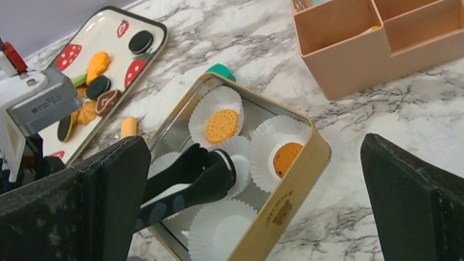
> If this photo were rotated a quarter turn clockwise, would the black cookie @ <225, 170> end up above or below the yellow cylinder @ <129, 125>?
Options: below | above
below
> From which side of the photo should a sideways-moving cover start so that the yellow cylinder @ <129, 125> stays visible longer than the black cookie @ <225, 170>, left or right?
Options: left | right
right
